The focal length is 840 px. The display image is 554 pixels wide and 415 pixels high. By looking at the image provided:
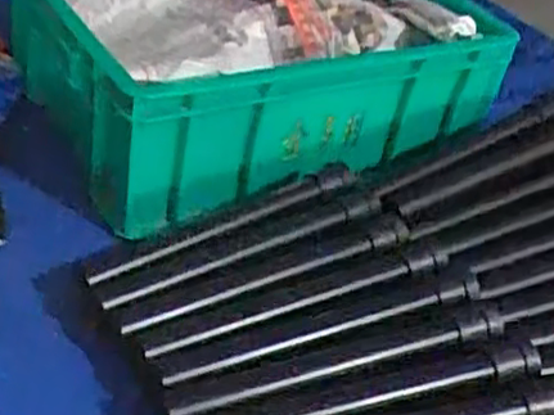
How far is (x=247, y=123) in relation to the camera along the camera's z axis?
2.148 feet

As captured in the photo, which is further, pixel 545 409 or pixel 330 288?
pixel 330 288

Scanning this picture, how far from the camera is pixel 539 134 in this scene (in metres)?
0.75

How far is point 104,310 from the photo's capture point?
560 mm

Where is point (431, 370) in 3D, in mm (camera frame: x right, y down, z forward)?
(100, 106, 552)

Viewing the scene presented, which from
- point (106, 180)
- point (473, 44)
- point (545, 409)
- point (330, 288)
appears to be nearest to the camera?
point (545, 409)

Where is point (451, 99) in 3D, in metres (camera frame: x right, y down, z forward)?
(0.164, -0.101, 0.789)

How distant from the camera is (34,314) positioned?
0.58m

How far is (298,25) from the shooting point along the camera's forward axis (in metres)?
0.70

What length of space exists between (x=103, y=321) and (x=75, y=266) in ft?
0.29

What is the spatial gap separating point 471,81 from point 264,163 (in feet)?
0.72

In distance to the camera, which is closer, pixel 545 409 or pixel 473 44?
pixel 545 409

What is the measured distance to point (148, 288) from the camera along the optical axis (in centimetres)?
57.6

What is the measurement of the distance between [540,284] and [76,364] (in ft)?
1.16

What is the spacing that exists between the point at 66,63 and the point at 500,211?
1.243ft

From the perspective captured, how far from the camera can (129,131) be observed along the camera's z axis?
0.60 m

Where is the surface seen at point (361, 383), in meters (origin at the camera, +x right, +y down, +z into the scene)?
(0.054, 0.112, 0.537)

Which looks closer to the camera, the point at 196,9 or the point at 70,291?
the point at 70,291

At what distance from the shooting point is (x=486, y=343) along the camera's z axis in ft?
1.88

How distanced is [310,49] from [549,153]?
23.1 centimetres

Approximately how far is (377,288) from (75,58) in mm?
282

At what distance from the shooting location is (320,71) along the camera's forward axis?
25.55 inches

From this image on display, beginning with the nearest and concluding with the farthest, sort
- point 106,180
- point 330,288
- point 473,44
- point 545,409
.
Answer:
1. point 545,409
2. point 330,288
3. point 106,180
4. point 473,44
